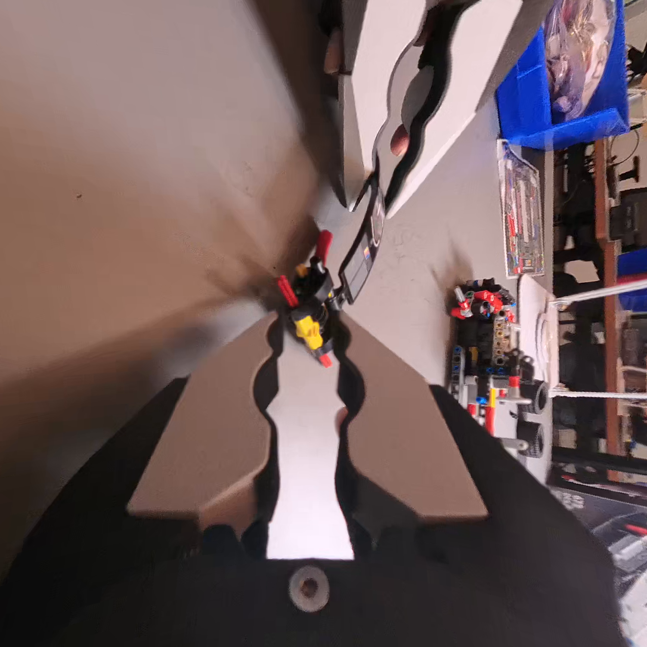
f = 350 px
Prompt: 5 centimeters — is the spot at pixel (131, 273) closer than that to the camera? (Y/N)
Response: N

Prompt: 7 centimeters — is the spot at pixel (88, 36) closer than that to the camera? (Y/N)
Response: N

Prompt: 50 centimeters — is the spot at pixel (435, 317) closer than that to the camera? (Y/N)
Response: Y

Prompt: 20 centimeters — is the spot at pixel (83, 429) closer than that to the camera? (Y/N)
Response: Y

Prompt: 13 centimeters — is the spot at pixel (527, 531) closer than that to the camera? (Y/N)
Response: Y

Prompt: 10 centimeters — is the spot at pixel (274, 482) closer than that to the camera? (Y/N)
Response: Y

